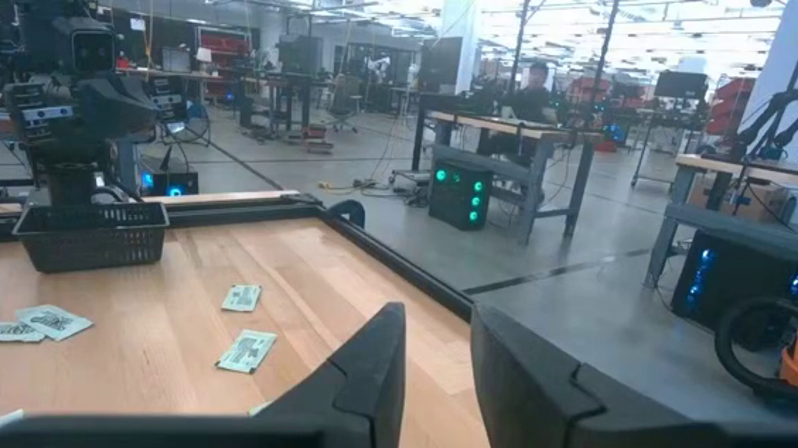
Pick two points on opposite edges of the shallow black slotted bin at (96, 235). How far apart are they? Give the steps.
Physical size: about 7.4 cm
Edges: (90, 207), (92, 268)
Size in the image = sqrt((92 - 90)^2 + (268 - 207)^2) = 61 px
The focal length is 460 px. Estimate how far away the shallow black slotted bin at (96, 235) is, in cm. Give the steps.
Depth = focal length * physical size / size in the image = 460 * 7.4 / 61 = 55.8 cm
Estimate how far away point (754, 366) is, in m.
2.124
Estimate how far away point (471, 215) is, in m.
3.499
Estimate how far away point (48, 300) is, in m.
0.474
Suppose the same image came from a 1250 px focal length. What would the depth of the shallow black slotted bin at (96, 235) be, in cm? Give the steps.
Depth = focal length * physical size / size in the image = 1250 * 7.4 / 61 = 151.6 cm
